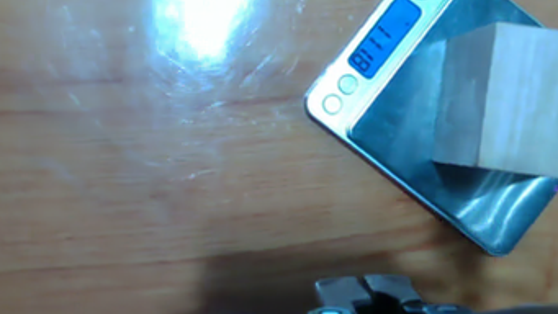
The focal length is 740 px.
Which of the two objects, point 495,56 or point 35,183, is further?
point 35,183

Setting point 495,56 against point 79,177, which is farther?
point 79,177

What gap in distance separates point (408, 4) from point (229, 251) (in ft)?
0.50

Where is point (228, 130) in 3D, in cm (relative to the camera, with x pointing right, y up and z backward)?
(-2.6, 1.4, -37.4)

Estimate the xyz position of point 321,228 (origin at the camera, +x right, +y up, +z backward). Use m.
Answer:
(0.022, -0.036, -0.381)

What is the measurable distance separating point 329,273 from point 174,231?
0.08 m

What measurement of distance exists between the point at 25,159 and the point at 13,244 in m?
0.04

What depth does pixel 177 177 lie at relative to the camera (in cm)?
37.2

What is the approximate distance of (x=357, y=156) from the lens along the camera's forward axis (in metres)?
0.38

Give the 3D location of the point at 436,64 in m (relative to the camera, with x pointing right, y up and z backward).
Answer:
(0.077, 0.046, -0.369)

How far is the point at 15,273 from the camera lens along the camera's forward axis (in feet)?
1.20

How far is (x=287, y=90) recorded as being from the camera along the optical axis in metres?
0.38

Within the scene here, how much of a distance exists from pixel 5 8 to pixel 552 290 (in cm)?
31.2

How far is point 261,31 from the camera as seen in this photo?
37.3 cm

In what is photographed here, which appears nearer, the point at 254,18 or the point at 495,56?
the point at 495,56

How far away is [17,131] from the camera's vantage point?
1.192ft

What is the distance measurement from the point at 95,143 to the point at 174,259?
0.232 feet

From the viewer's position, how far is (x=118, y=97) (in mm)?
368

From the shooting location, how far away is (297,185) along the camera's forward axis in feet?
1.24

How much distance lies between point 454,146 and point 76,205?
7.28 inches

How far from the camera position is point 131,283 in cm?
37.2
